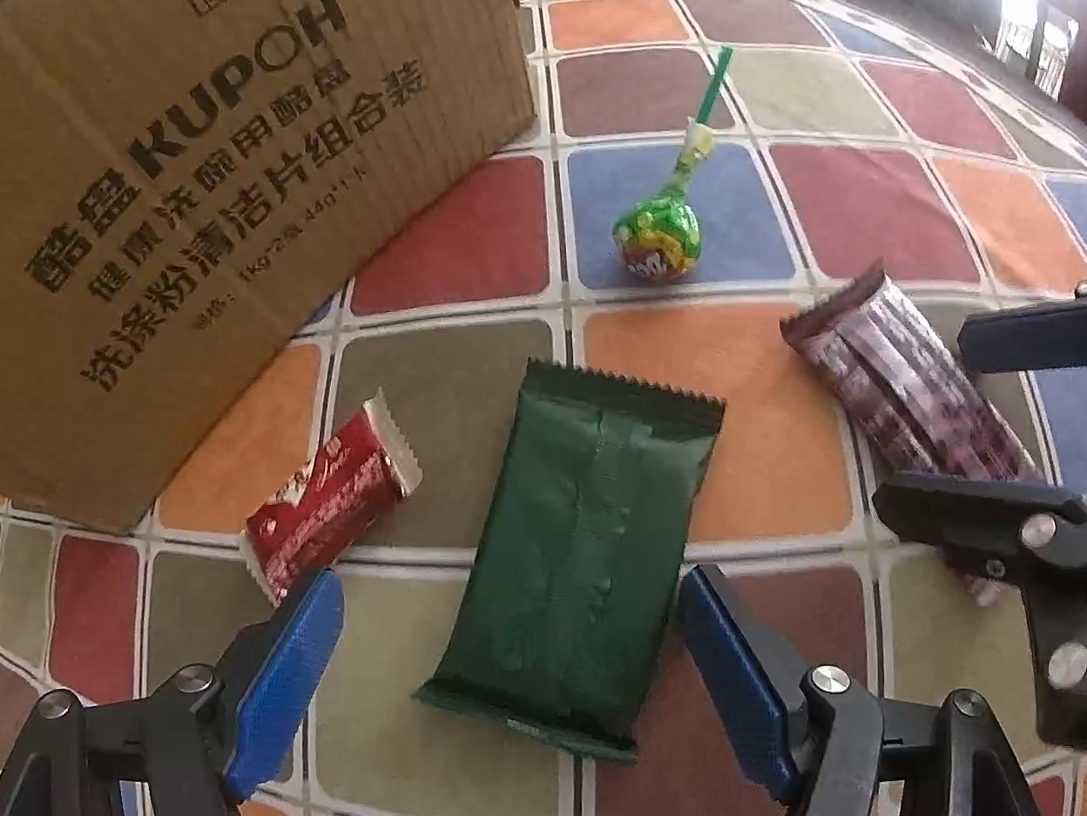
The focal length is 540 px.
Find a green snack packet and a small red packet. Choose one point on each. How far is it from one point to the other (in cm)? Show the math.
Green snack packet: pixel (579, 554), depth ≈ 11.7 cm
Small red packet: pixel (334, 498), depth ≈ 12.8 cm
Difference in the image plane ≈ 6.1 cm
Depth difference = 12.8 - 11.7 = 1.1 cm
Straight-line distance = √(difference in the image plane² + depth difference²) = √(6.1² + 1.1²) = 6.2 cm
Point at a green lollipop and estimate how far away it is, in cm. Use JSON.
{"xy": [661, 236], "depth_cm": 13.1}
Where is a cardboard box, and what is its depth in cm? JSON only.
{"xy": [168, 134], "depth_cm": 9.3}
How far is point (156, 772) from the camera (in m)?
0.05
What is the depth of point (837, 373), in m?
0.12
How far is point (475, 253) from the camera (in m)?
0.17
